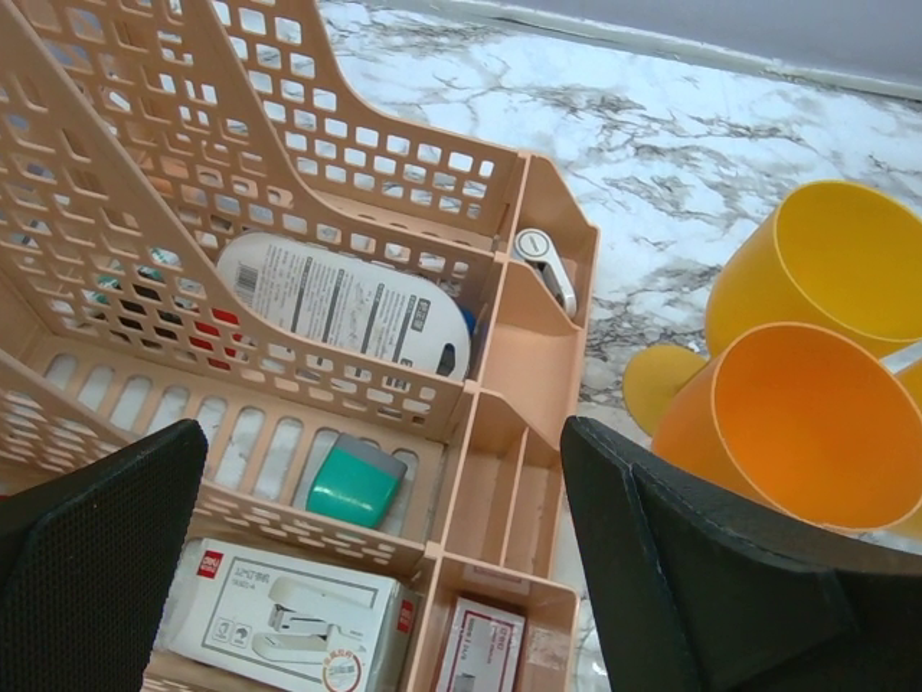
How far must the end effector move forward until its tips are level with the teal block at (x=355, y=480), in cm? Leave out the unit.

8.2

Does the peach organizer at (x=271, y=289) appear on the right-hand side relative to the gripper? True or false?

false

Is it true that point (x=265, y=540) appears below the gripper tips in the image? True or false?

true

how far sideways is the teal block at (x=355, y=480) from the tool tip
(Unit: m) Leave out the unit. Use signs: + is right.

-0.023

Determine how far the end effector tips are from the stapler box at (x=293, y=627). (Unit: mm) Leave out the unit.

165

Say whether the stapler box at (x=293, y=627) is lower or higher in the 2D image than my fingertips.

lower

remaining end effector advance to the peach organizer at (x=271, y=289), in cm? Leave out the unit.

19.1

